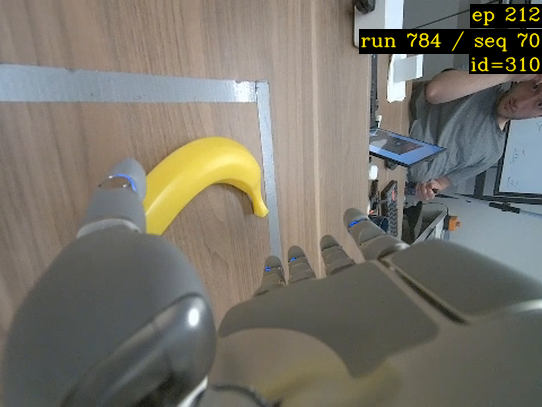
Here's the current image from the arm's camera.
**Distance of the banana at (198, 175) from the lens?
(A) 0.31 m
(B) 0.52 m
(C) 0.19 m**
(C) 0.19 m

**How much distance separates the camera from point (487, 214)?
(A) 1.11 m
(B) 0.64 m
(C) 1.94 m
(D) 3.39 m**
(C) 1.94 m

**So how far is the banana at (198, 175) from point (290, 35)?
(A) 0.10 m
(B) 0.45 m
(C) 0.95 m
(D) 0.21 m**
(D) 0.21 m

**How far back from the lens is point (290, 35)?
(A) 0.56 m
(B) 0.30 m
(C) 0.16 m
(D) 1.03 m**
(B) 0.30 m

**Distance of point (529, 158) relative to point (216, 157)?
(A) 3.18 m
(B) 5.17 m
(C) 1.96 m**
(C) 1.96 m

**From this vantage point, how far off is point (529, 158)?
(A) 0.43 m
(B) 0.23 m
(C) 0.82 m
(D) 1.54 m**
(D) 1.54 m

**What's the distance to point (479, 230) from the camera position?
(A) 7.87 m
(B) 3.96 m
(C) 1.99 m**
(C) 1.99 m

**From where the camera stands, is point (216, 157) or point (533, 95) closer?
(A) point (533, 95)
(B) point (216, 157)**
(B) point (216, 157)

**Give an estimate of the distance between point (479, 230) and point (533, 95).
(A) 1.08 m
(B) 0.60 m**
(A) 1.08 m

